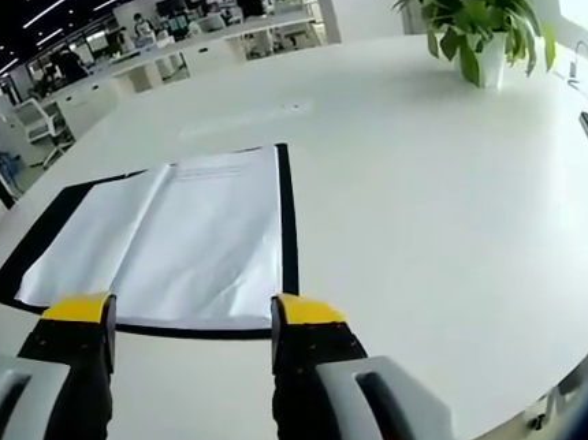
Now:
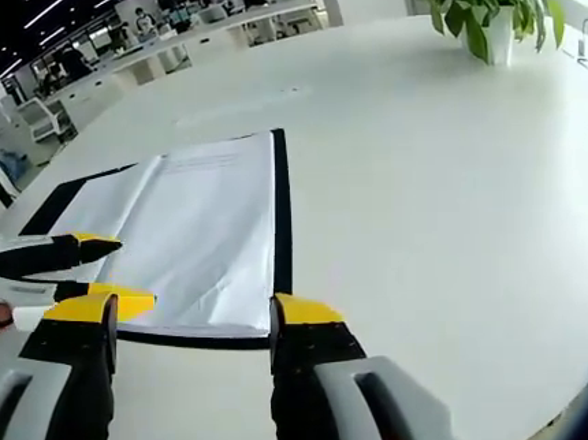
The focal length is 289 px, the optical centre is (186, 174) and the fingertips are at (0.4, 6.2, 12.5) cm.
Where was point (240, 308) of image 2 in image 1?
[256, 302]
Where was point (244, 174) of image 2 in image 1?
[251, 184]
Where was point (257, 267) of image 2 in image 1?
[268, 267]
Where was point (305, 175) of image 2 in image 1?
[308, 187]
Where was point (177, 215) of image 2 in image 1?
[190, 220]
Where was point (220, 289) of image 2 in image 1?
[238, 286]
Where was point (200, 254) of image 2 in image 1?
[215, 256]
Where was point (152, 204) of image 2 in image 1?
[165, 209]
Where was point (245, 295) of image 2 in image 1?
[259, 292]
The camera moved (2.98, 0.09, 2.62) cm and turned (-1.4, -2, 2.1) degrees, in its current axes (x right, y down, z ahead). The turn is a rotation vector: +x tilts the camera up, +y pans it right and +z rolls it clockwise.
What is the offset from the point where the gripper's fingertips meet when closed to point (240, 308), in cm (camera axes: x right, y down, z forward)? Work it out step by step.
Same point in image 1: (256, 302)
Lens distortion: too large to triangulate
Estimated depth ≈ 19.6 cm
Right of the camera ≈ 4.0 cm
Down from the camera ≈ 10.0 cm
Offset = (right, down, depth) − fingertips = (4.0, 10.0, 19.6) − (0.4, 6.2, 12.5) = (3.6, 3.8, 7.1) cm
Is that point where the fingertips would close? no
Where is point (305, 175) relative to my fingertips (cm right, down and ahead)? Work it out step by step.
Same point in image 1: (308, 187)
Lens distortion: too large to triangulate
Estimated depth ≈ 30.8 cm
Right of the camera ≈ 13.5 cm
Down from the camera ≈ 0.1 cm
Offset = (right, down, depth) − fingertips = (13.5, 0.1, 30.8) − (0.4, 6.2, 12.5) = (13.1, -6.1, 18.3) cm
Is that point where the fingertips would close? no
